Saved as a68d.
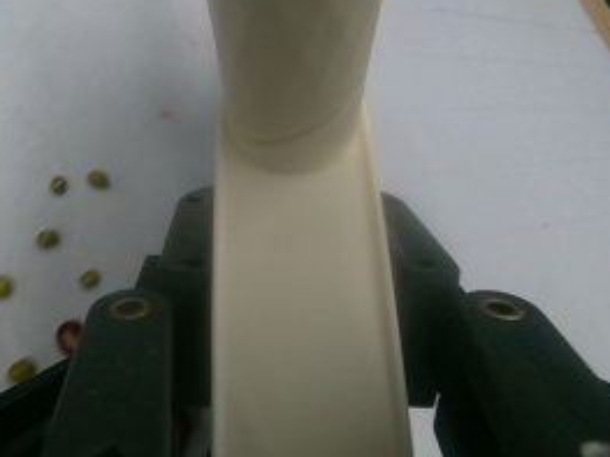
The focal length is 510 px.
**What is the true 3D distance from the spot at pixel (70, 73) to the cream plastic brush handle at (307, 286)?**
approx. 109 mm

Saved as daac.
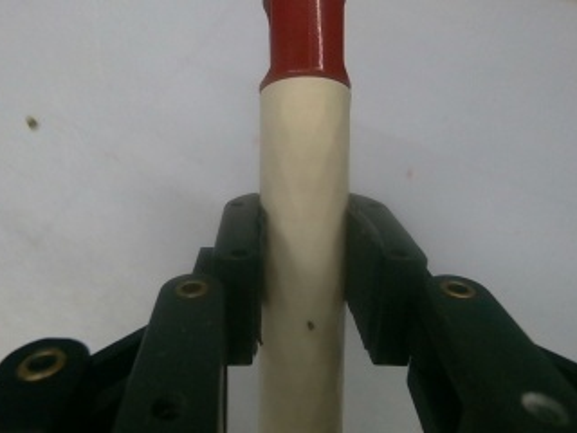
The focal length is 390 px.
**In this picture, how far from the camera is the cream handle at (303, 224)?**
approx. 92 mm

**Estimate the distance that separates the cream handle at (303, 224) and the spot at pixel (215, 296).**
approx. 30 mm

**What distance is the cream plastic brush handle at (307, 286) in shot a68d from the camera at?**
approx. 80 mm

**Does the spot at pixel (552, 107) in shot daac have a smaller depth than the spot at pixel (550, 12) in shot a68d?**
yes

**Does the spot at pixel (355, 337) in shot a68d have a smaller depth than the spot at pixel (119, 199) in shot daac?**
yes

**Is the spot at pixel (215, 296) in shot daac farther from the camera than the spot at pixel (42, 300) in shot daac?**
no

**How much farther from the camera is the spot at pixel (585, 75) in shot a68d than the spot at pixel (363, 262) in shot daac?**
228 mm

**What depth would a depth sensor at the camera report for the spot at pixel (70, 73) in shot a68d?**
approx. 142 mm

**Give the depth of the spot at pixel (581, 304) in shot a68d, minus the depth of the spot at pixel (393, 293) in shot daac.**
145 mm

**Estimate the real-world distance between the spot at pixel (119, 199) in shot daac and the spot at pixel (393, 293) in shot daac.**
approx. 143 mm

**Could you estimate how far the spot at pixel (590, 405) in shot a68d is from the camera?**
approx. 59 mm

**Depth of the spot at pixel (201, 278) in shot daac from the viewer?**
approx. 75 mm

